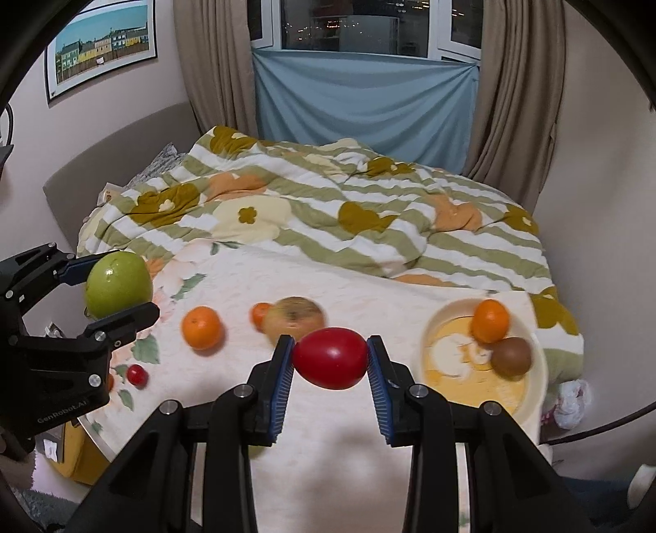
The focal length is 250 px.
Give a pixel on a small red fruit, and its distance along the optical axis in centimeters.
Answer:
(136,374), 24.9 centimeters

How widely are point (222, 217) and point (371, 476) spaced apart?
32.33 inches

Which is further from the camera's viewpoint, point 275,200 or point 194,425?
point 275,200

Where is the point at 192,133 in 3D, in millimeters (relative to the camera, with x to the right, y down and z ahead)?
(-909, -985, 1288)

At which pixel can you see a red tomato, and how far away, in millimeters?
[330, 358], 101 millimeters

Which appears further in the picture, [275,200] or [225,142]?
[225,142]

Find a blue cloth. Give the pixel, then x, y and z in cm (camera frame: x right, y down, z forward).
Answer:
[365,99], at (21.0, -103.5, 115.4)

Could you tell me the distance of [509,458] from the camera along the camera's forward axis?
44mm

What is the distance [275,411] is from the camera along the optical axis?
7.1 cm

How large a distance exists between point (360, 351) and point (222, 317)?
11.40 inches

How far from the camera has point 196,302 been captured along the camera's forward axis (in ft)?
1.17

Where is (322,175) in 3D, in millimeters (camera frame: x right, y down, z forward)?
(-23, -407, 920)

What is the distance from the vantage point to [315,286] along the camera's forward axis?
377 mm

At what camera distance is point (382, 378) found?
8.5 cm

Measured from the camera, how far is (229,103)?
1161 millimetres

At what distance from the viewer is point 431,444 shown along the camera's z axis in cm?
5.1

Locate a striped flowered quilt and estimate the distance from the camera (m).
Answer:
(328,205), 0.790 m

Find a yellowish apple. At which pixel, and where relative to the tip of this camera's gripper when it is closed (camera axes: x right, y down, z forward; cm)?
(293, 318), offset (-3.9, 0.4, 13.9)

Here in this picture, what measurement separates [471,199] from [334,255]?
0.69 metres

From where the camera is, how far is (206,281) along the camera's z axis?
38.6 cm

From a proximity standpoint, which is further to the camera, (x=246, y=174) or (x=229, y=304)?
(x=246, y=174)

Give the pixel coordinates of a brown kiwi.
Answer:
[511,356]

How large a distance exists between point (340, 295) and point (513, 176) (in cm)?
134.7
